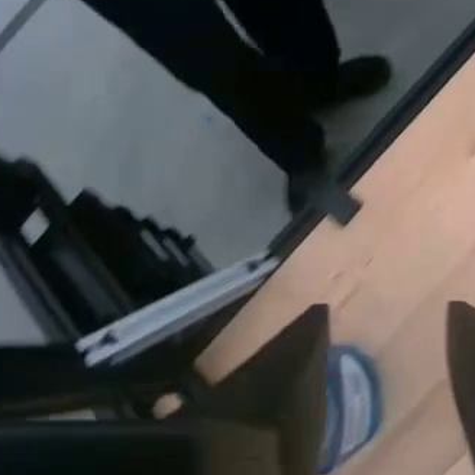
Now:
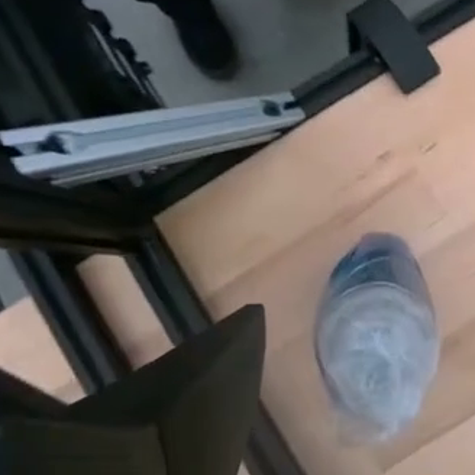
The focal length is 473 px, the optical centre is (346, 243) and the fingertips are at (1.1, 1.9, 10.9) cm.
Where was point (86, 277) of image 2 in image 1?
[159, 415]
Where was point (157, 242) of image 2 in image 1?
[196, 379]
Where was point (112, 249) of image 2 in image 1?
[171, 391]
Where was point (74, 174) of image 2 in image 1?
[123, 355]
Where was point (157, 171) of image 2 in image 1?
[186, 330]
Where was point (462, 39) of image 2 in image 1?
[373, 177]
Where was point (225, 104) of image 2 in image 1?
[222, 272]
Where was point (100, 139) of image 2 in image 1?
[136, 327]
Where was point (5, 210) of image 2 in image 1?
[94, 389]
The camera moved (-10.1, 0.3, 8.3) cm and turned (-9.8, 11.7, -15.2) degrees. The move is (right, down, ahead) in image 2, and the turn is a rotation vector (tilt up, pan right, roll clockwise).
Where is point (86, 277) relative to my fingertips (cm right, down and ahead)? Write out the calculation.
In image 1: (159, 415)
Lens distortion: small
Corrected for the turn = (159, 415) rotated by (9.8, -11.7, 15.2) degrees = (14, 272)
Parallax in x = 14 - 86 = -72 px
Pixels from centre = 14 - 346 = -332 px
Depth = (focal length * move right - pixels from centre * move ahead) / parallax = (473 * (-10.1) - (-332) * 8.3) / (-72) = (-4777.3 - (-2755.6)) / (-72) = -2021.7 / (-72) = 28.1 cm
Right of the camera ~ -15.6 cm
Down from the camera ~ 2.0 cm
Offset = (right, down, depth) - fingertips = (-15.6, 2.0, 28.1) - (1.1, 1.9, 10.9) = (-16.7, 0.1, 17.2) cm
Between the fingers? no
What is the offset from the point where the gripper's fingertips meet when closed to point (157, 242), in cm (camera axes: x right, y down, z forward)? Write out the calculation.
In image 1: (196, 379)
Lens distortion: small
Corrected for the turn = (196, 379) rotated by (9.8, -11.7, 15.2) degrees = (65, 244)
Parallax in x = 65 - 157 = -92 px
Pixels from centre = 65 - 346 = -281 px
Depth = (focal length * move right - pixels from centre * move ahead) / parallax = (473 * (-10.1) - (-281) * 8.3) / (-92) = (-4777.3 - (-2332.3)) / (-92) = -2445 / (-92) = 26.6 cm
Right of the camera = (x - centre x) * depth / focal length = (157 - 346) * 26.6 / 473 = -10.6 cm
Down from the camera = (y - centre y) * depth / focal length = (242 - 243) * 26.6 / 473 = -0.1 cm
Offset = (right, down, depth) - fingertips = (-10.6, -0.1, 26.6) - (1.1, 1.9, 10.9) = (-11.7, -2.0, 15.7) cm
Between the fingers? no
